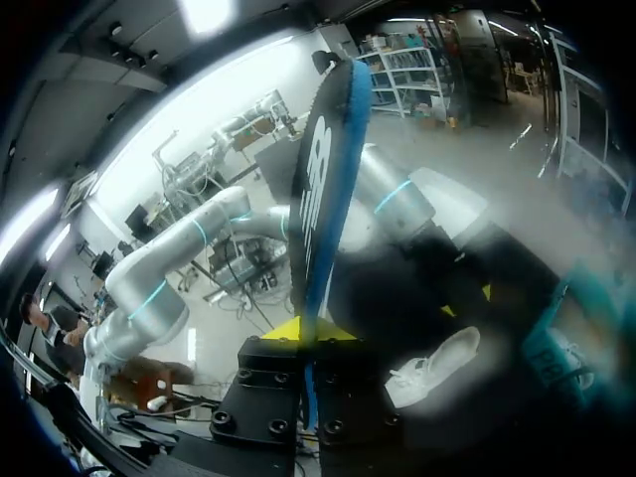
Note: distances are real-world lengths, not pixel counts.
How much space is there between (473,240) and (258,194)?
3.457 m

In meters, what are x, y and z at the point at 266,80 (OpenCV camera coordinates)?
(-0.901, -3.228, 3.261)

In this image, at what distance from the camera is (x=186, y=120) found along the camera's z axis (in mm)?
3022

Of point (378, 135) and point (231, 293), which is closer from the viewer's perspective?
point (231, 293)

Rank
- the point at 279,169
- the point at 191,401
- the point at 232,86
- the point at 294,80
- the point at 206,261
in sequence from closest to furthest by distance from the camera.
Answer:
the point at 191,401
the point at 279,169
the point at 206,261
the point at 232,86
the point at 294,80

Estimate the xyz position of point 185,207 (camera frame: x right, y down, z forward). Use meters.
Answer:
(-1.218, -0.326, 1.750)

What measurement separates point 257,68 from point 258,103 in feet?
10.150

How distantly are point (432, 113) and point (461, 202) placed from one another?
3034mm

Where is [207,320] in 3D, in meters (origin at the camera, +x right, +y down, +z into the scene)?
(-1.145, 0.873, 1.986)

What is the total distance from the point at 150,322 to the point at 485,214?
3.190 feet

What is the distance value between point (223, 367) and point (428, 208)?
6.377 feet

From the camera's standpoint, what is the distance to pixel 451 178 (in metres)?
1.893

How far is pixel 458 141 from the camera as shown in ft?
7.363

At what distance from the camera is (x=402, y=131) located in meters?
3.036

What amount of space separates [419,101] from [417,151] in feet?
4.599

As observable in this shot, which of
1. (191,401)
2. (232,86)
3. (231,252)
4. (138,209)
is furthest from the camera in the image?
(138,209)

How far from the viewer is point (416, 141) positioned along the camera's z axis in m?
2.662

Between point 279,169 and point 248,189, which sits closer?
point 279,169

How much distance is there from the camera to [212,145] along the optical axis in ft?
4.181

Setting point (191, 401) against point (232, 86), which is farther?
point (232, 86)

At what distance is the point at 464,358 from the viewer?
0.327 meters

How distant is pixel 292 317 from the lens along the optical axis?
5.274 ft

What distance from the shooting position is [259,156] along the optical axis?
2379 mm
